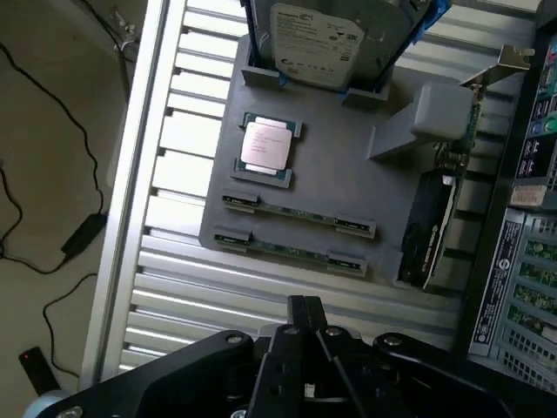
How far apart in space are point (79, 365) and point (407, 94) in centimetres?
146.8

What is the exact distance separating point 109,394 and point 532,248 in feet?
1.133

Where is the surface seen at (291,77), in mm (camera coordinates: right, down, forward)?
(12, -123, 310)

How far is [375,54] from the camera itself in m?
0.237

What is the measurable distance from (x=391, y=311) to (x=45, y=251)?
51.81 inches

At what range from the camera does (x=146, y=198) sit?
13.36 inches

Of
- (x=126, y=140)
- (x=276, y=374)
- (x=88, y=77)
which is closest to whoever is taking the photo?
(x=276, y=374)

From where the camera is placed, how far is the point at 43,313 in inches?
49.83

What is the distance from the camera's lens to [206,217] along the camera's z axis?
33.5cm

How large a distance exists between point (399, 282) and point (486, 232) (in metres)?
0.104

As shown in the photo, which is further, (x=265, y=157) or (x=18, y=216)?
(x=18, y=216)

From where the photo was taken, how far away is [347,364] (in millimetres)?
88

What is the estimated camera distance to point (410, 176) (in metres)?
0.327

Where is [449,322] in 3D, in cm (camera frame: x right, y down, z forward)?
(17.3, 11.0, 34.1)

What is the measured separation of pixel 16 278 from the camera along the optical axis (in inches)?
49.56

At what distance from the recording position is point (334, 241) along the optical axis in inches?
13.05

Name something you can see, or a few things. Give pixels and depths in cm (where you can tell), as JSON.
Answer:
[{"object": "ram", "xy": [291, 249], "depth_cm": 32.4}, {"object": "grey holder", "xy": [349, 173], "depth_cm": 32.8}, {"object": "slatted table", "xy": [187, 300], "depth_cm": 34.8}, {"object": "silver hard drive", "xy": [318, 39], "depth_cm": 23.2}, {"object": "green card", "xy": [469, 131]}, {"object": "square processor chip", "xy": [266, 147], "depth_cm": 31.4}]

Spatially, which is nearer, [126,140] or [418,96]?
[418,96]
